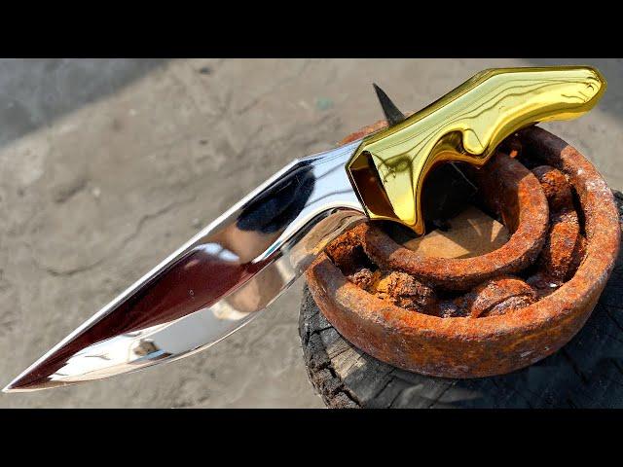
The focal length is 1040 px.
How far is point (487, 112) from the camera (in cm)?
49.3
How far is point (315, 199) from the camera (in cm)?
48.5
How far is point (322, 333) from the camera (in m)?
0.529
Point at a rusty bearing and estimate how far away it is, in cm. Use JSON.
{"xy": [494, 294], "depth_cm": 46.6}
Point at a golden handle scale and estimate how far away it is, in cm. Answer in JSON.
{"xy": [463, 132], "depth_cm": 49.0}
